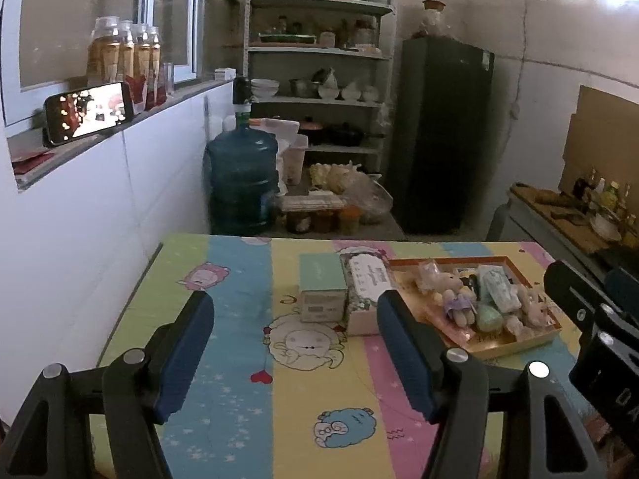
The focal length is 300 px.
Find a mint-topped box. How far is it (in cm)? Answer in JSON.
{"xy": [323, 284], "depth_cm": 41.6}
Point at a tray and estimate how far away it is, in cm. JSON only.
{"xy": [492, 346], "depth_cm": 36.9}
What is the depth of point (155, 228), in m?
0.614
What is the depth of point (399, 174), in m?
2.185
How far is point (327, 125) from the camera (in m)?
2.211
